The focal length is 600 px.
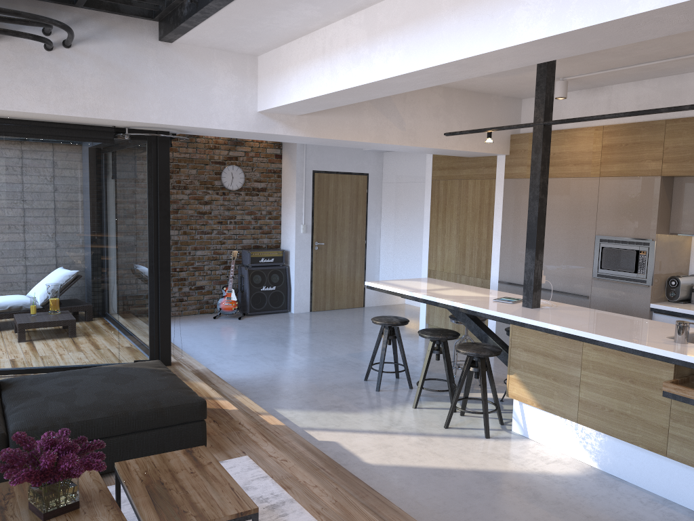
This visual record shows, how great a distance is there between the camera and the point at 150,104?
4.54 metres

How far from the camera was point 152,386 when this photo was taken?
141 inches

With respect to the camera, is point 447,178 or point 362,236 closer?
point 447,178

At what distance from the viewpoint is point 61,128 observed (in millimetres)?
4653

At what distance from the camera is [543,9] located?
2548 mm

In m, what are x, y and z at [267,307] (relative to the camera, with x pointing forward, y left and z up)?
(8.85, 1.17, -0.56)

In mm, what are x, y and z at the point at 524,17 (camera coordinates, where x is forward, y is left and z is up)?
(2632, -779, 1105)

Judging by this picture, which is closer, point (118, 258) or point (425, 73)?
point (425, 73)

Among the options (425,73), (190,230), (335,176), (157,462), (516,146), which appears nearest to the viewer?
(157,462)

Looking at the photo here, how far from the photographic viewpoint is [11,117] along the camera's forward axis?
4411 mm

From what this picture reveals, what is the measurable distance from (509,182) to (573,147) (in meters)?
0.86

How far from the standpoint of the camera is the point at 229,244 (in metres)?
8.81

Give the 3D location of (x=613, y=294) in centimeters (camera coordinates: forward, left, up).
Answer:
(565, -251, -23)

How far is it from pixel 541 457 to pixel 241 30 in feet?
11.8

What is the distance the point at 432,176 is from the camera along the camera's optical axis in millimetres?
7743

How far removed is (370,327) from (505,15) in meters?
5.79

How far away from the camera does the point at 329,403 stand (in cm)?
509

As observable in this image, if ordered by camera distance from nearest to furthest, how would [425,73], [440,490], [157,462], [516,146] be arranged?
[157,462]
[425,73]
[440,490]
[516,146]

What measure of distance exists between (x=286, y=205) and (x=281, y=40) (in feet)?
15.5

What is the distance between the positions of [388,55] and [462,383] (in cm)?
246

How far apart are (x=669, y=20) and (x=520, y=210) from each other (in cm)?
434

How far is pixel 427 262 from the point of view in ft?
25.9

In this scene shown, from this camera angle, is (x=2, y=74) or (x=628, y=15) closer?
(x=628, y=15)
